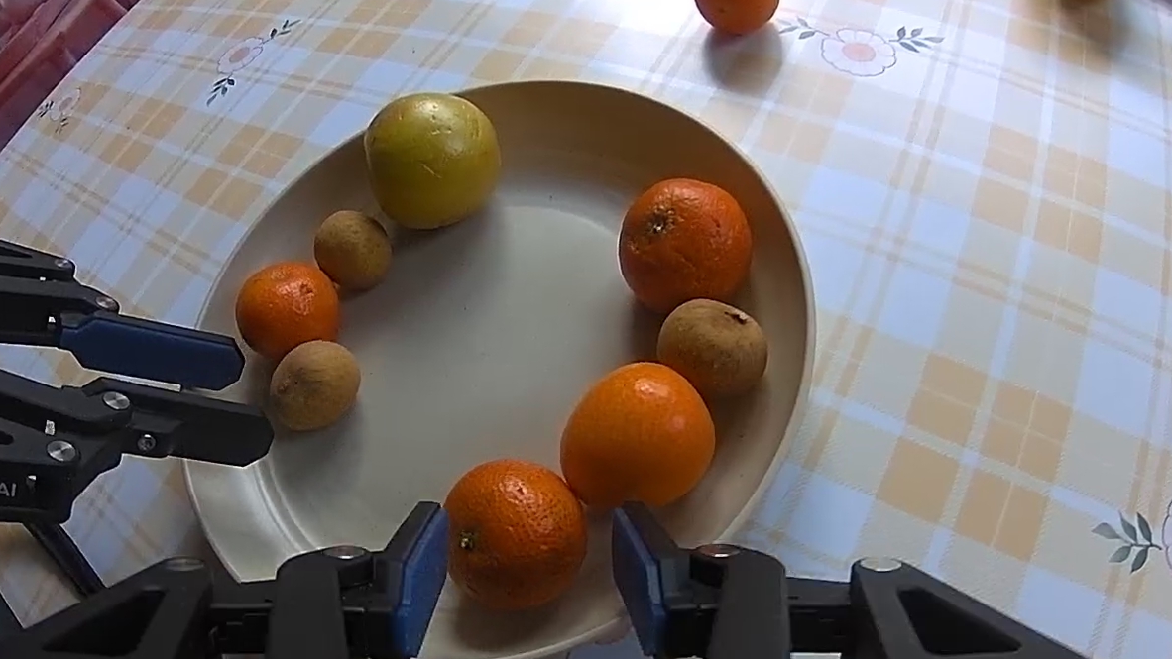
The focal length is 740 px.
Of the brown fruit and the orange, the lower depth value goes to the orange.
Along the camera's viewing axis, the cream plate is 22.7 cm out.
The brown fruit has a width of 2.8 cm.
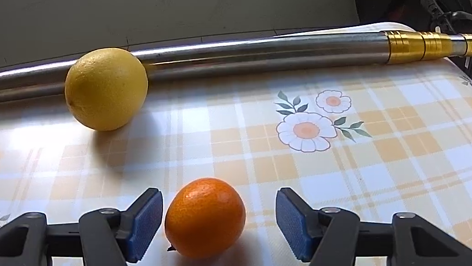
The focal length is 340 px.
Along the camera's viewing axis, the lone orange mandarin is 14.0 cm out.
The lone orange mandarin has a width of 3.4 cm.
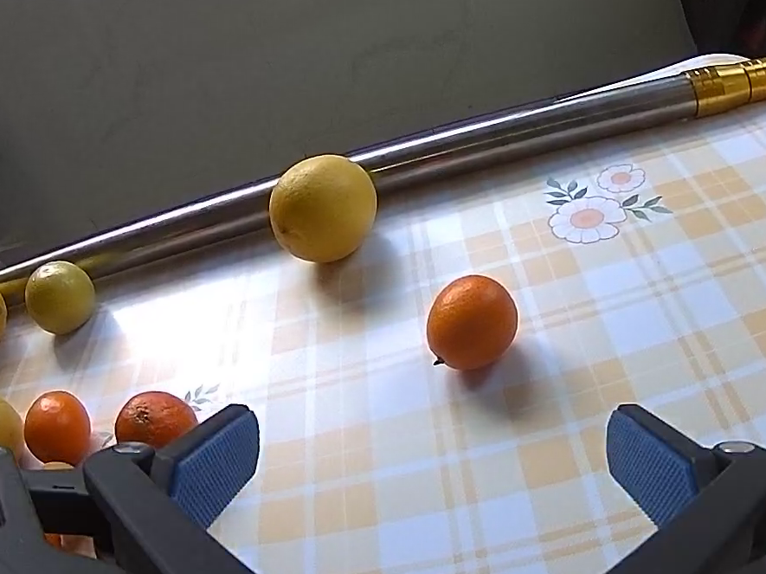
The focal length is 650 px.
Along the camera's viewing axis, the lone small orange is 25.3 cm out.
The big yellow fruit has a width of 5.7 cm.
